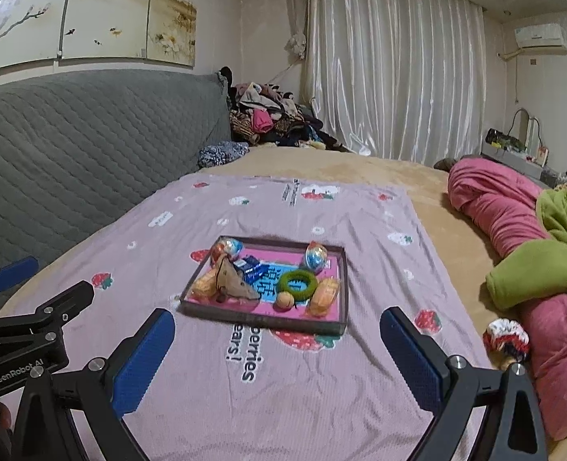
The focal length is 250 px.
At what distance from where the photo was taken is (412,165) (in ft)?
4.789

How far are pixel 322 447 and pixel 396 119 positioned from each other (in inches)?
109.89

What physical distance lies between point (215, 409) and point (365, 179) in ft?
3.619

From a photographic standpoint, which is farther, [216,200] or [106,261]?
[216,200]

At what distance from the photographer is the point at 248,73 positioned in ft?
7.764

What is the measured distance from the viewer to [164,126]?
3.404 ft

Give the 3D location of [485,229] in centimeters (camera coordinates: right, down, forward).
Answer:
(70.5, -0.9, 65.8)

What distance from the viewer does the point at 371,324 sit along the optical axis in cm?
39.9

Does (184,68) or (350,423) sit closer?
(350,423)

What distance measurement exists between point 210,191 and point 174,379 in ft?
2.380

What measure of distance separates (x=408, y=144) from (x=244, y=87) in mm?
1805

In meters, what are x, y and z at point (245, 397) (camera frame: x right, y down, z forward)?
(-0.050, 0.225, 0.279)

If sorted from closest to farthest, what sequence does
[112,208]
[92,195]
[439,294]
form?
[439,294] < [92,195] < [112,208]

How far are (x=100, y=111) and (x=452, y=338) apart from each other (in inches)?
47.55

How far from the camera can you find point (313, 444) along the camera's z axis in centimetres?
21.8

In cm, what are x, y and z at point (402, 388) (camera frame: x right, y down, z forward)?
(17.3, 22.5, 27.6)

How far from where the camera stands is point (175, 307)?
43.1 cm

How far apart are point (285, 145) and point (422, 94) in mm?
1725

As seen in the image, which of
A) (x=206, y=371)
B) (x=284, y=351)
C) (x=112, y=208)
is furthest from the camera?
(x=112, y=208)

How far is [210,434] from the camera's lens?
0.223m

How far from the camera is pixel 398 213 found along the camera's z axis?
0.771 meters

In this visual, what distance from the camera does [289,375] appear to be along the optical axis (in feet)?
1.037
